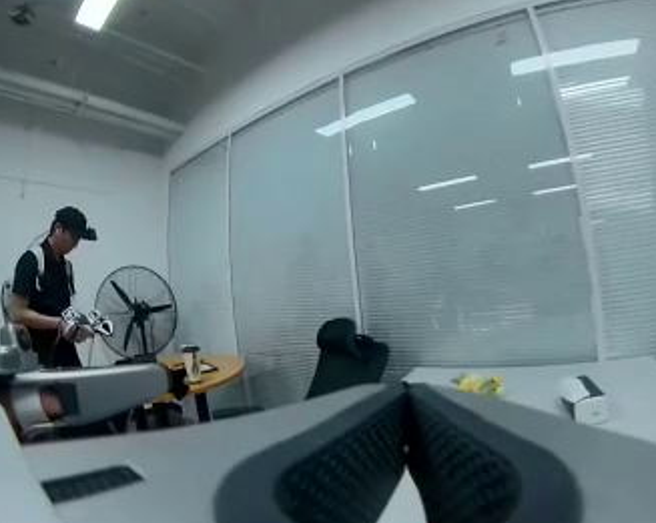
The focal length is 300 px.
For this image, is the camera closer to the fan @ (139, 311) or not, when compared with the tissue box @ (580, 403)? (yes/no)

No

